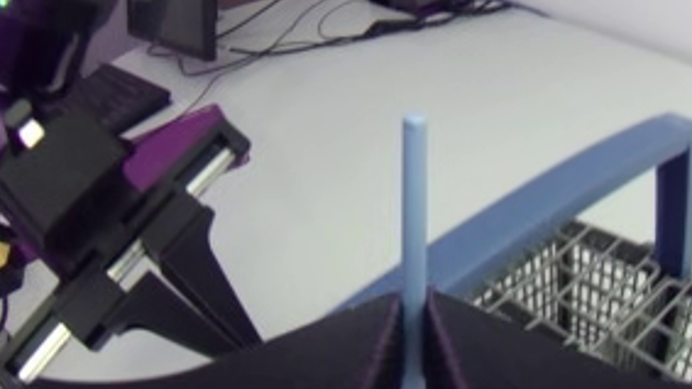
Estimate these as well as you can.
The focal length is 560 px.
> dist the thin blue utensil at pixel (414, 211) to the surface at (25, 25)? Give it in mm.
Approximately 165 mm
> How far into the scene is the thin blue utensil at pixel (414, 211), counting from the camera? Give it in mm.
Approximately 100 mm
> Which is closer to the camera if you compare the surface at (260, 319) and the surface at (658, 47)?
The surface at (260, 319)
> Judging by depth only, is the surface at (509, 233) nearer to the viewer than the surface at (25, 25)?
Yes
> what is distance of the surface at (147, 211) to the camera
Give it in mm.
Approximately 227 mm
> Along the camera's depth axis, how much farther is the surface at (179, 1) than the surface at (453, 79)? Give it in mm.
Approximately 213 mm
